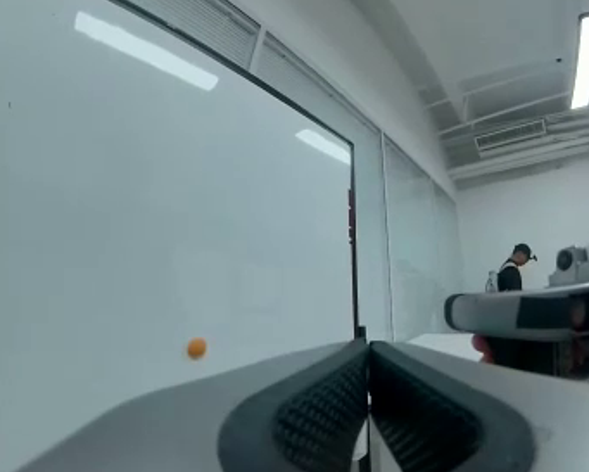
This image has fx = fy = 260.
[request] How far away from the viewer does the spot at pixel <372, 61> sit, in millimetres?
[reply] approximately 1856 millimetres
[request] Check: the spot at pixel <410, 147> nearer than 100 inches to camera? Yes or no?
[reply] yes
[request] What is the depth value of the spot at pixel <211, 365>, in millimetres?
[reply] approximately 441 millimetres
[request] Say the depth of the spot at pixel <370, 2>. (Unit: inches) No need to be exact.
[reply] approximately 66 inches
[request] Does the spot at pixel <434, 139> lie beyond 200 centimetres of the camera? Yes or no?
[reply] yes
